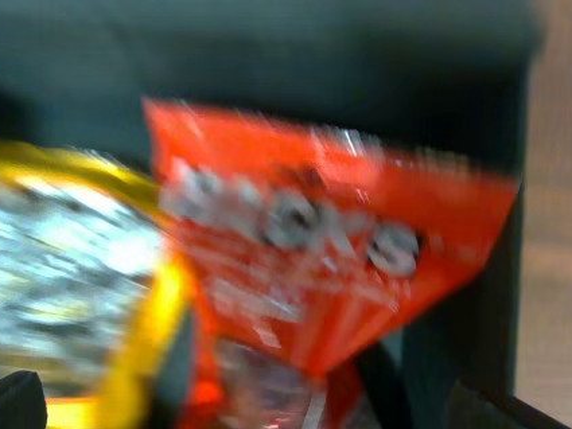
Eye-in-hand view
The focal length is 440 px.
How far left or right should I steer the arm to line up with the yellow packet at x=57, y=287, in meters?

From here, 0.067m left.

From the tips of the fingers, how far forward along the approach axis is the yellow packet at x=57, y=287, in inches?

That'd be 2.6in.

